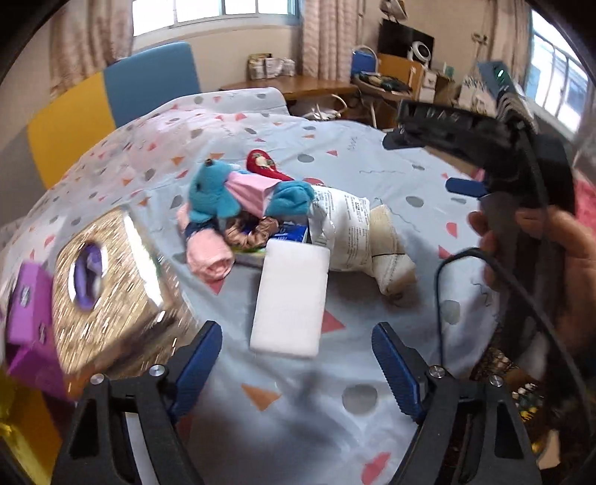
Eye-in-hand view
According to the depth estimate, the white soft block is 20 centimetres from the camera.
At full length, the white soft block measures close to 10 centimetres.
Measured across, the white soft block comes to 6 centimetres.
